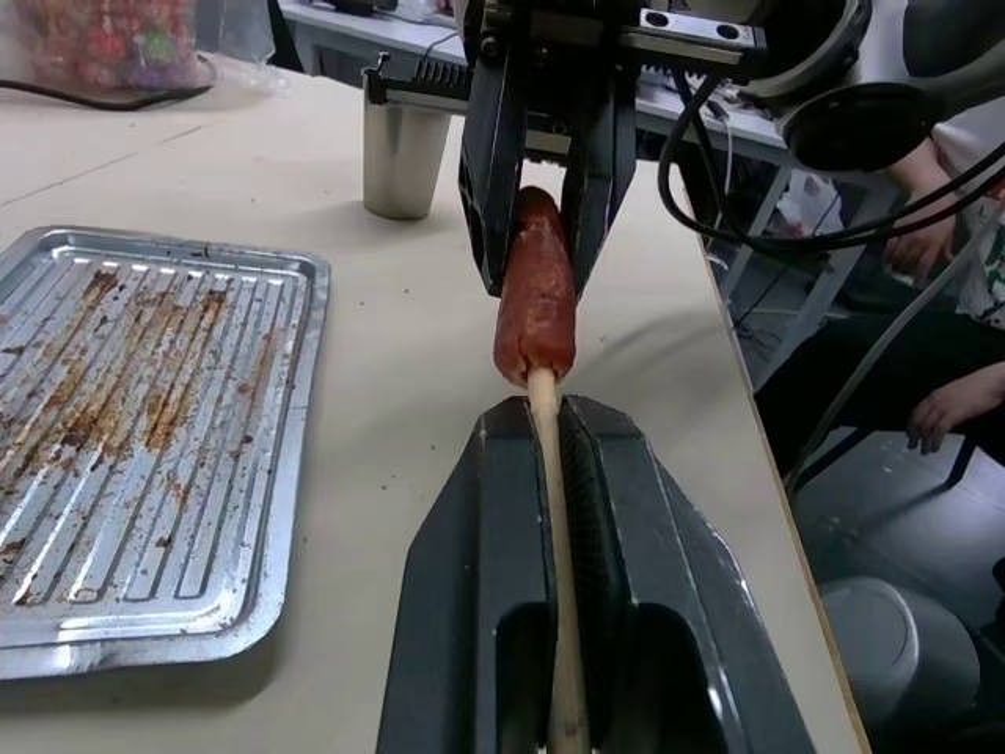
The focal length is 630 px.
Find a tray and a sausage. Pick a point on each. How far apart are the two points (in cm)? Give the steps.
Tray: pixel (159, 357), depth: about 24.9 cm
Sausage: pixel (536, 325), depth: about 10.9 cm
Offset in the image plane: about 14.3 cm
Depth offset = 24.9 - 10.9 = 14.0 cm
Total distance = sqrt(offset in the image plane^2 + depth offset^2) = sqrt(14.3^2 + 14.0^2) = 20.0 cm
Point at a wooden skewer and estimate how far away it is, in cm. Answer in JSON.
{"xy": [567, 723], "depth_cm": 6.6}
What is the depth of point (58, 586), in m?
0.165
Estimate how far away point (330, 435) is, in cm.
23.6
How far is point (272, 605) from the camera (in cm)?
16.7
